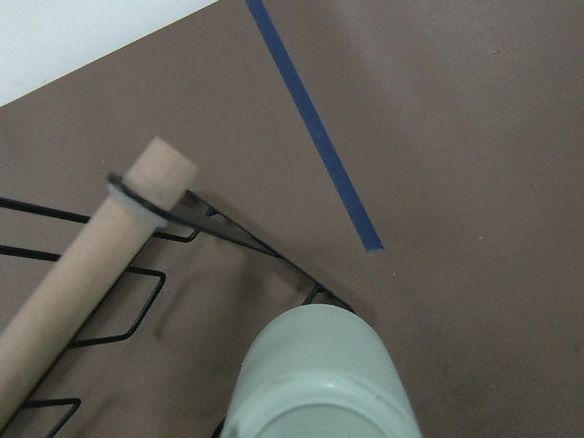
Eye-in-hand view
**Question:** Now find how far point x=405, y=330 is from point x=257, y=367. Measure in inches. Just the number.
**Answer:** 6.0

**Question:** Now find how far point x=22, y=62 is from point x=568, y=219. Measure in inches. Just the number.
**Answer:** 18.8

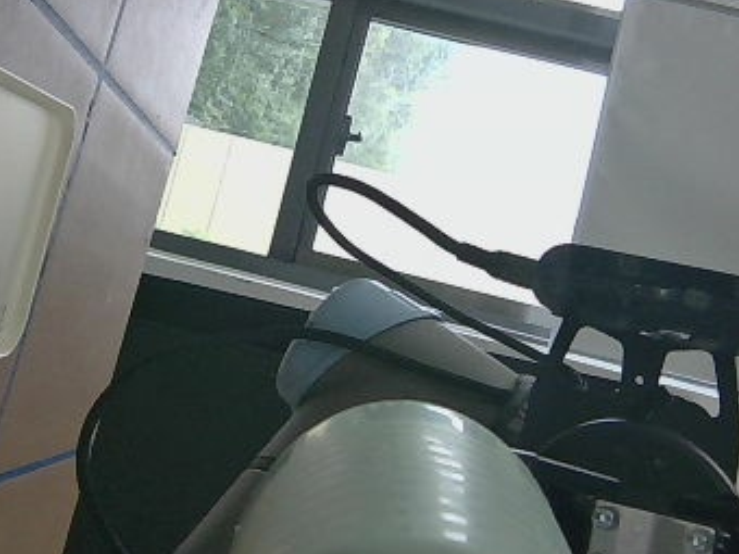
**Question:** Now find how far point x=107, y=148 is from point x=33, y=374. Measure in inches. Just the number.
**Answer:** 9.4

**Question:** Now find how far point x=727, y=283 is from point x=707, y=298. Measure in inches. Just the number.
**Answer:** 0.3

